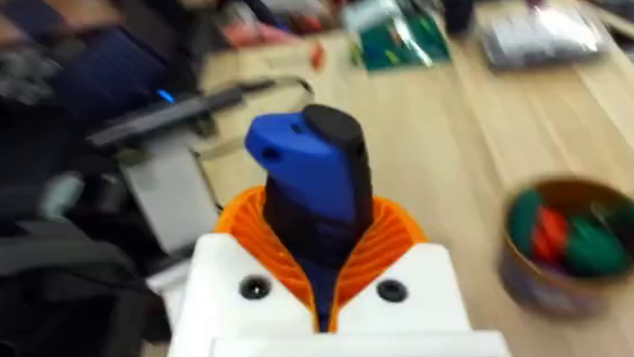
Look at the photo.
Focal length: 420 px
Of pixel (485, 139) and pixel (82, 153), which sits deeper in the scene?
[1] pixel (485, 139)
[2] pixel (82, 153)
[2] pixel (82, 153)
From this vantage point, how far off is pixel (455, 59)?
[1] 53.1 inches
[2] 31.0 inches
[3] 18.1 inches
[2] 31.0 inches
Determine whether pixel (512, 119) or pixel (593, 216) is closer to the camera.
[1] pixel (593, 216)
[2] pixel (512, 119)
[1] pixel (593, 216)
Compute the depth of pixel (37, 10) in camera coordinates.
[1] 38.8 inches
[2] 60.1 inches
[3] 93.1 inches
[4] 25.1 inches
[2] 60.1 inches
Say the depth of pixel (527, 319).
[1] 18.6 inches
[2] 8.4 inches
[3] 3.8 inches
[1] 18.6 inches
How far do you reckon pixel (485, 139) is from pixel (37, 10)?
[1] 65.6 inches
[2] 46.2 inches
[1] 65.6 inches
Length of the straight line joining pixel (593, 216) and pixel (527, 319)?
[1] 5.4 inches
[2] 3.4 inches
[1] 5.4 inches
